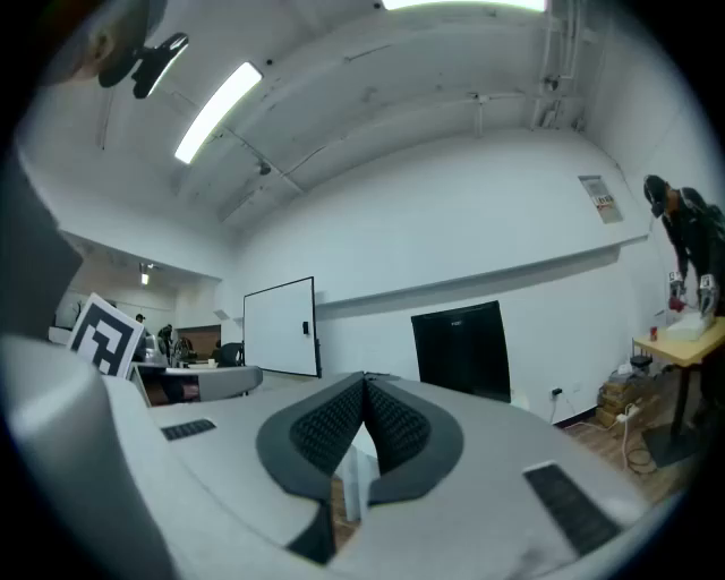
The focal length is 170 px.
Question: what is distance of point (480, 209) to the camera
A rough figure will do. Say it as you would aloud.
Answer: four feet

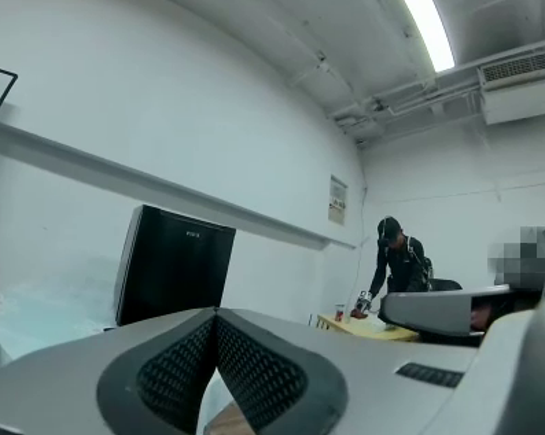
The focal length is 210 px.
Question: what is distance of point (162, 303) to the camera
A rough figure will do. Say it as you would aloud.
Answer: two feet

